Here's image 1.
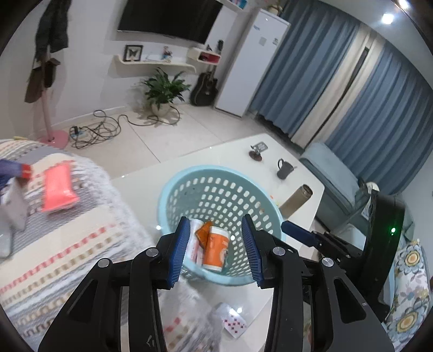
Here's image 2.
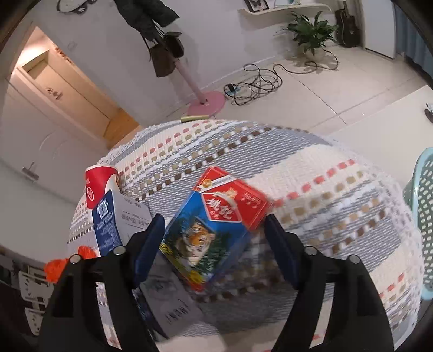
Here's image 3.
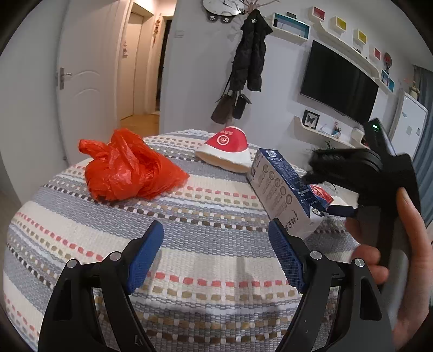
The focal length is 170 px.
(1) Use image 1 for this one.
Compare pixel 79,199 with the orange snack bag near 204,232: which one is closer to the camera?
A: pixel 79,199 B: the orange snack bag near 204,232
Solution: A
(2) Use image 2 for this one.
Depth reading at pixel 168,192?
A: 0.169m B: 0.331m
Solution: A
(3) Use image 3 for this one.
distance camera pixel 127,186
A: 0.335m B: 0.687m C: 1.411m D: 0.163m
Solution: D
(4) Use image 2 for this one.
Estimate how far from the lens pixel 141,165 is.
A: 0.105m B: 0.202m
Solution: B
